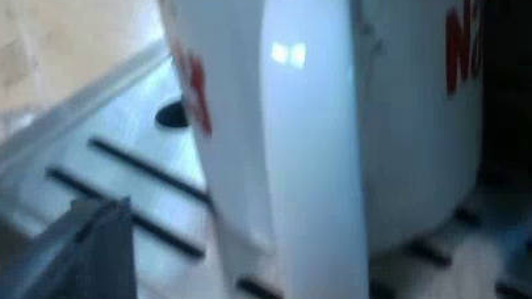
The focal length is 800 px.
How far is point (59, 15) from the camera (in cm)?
44.3
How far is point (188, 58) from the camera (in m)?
0.183
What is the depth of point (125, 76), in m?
0.284
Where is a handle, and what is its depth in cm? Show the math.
Position in the image: (309, 102)
Endpoints: (266, 151), (359, 144)
Apparent size = sqrt((359 - 266)**2 + (151 - 144)**2) = 93 px
True size ~ 1.6 cm
Distance = focal length * true size / apparent size = 800 * 1.6 / 93 = 13.8 cm
